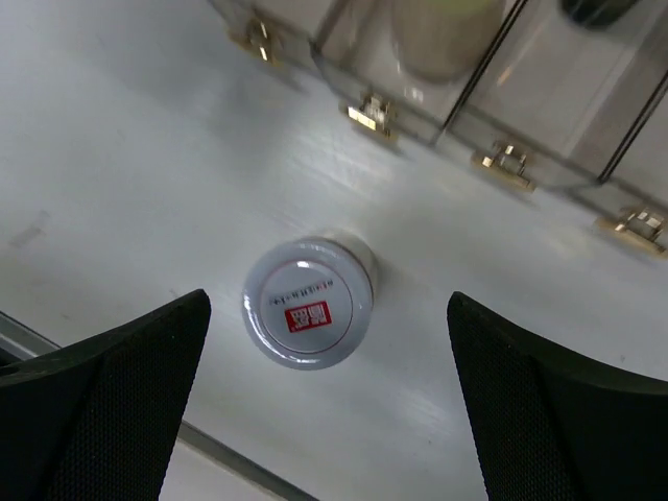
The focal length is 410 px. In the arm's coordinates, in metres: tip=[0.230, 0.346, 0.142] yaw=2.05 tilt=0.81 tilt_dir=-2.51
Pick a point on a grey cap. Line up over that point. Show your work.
Grey cap: at (307, 305)
Spot straight below the gripper: (342, 284)
Offset right in the image ≈ -0.017 m
Offset up in the image ≈ -0.010 m
Image right, in the arm's axes = (cos(yaw), sin(yaw)) = (cos(2.05), sin(2.05)) = (-0.461, 0.887)
Image up, in the arm's axes = (-sin(yaw), cos(yaw)) = (-0.887, -0.461)
Move = offset right · image right + offset up · image up = -0.017 · (-0.461, 0.887) + (-0.010) · (-0.887, -0.461) = (0.017, -0.010) m
Target = tip + move = (0.230, 0.346) + (0.017, -0.010) = (0.247, 0.336) m
Length of the move = √(0.017² + (-0.010)²) = 0.01972 m
Already lined up (within 0.02 m)? 0.01972 < 0.02, so yes
